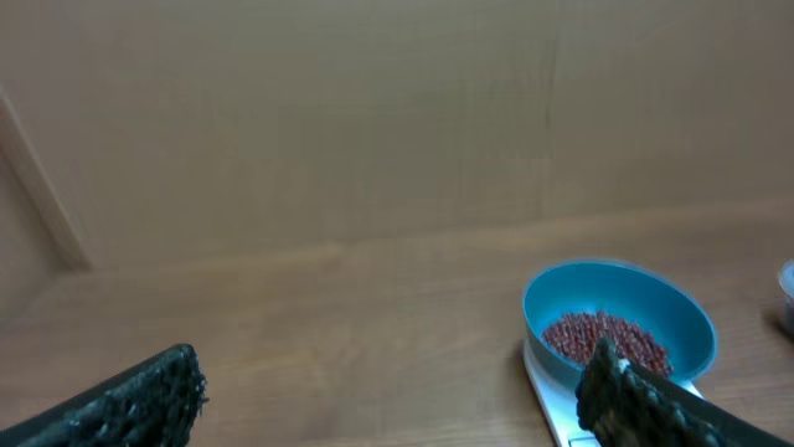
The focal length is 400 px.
Checking alignment with the small white scale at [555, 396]: does the arm go left or right? -> Confirmed: right.
how much further does the gripper need to advance to be level with the small white scale
Round it. -> 22 cm or so.
from the fingertips, is the round blue bowl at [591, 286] under 60 cm away
Yes or no? -> yes
Looking at the wrist feed, should the fingers be moved up or down to point at the small white scale? -> It's down.
